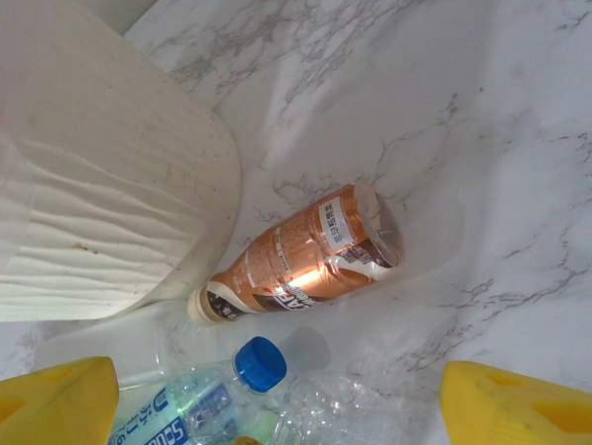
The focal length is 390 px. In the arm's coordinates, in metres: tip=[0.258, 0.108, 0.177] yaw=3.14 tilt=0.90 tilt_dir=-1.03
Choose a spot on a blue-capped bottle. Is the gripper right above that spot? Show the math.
Blue-capped bottle: at (205, 407)
Going straight down, the gripper lands at: (436, 364)
Offset right in the image ~ -0.134 m
Offset up in the image ~ -0.027 m
Image right, in the arm's axes = (cos(yaw), sin(yaw)) = (cos(3.14), sin(3.14)) = (-1.000, 0.002)
Image up, in the arm's axes = (-sin(yaw), cos(yaw)) = (-0.002, -1.000)
Move = offset right * image right + offset up * image up = -0.134 * (-1.000, 0.002) + (-0.027) * (-0.002, -1.000) = (0.134, 0.027) m
Goal = tip + move = (0.258, 0.108) + (0.134, 0.027) = (0.392, 0.135) m
Distance to move = sqrt(0.134**2 + 0.027**2) = 0.137 m
Lined up (within 0.02 m)? 0.137 >= 0.02, so no
